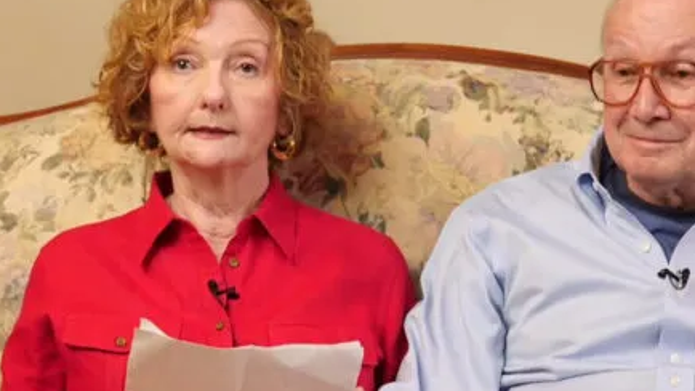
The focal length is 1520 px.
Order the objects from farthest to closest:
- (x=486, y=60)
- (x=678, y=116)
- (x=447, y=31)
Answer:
1. (x=447, y=31)
2. (x=486, y=60)
3. (x=678, y=116)

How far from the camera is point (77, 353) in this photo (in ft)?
6.16

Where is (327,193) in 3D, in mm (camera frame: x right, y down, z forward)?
(-28, -3, 2182)

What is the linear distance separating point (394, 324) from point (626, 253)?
1.02 feet

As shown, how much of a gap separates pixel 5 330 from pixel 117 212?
225mm

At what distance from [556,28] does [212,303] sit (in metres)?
2.43

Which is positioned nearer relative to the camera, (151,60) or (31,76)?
(151,60)

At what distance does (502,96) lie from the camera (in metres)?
2.23

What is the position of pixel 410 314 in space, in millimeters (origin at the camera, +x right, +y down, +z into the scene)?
(81, 153, 1945)

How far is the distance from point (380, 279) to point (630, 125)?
379 mm

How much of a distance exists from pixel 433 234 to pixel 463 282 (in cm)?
24

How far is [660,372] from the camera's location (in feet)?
6.03

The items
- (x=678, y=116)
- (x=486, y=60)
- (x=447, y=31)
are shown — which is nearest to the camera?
(x=678, y=116)

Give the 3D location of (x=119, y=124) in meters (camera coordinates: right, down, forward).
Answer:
(-0.30, -0.09, 2.05)

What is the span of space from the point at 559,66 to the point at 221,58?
0.60 metres

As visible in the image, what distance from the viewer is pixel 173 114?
6.35 ft

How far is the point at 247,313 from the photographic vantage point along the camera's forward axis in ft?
6.22

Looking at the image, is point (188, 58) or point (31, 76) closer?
point (188, 58)

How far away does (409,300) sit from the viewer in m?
2.00

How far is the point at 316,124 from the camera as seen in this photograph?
7.10 ft

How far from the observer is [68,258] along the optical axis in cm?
195

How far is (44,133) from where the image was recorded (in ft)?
7.42

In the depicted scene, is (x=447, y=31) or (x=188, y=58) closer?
(x=188, y=58)
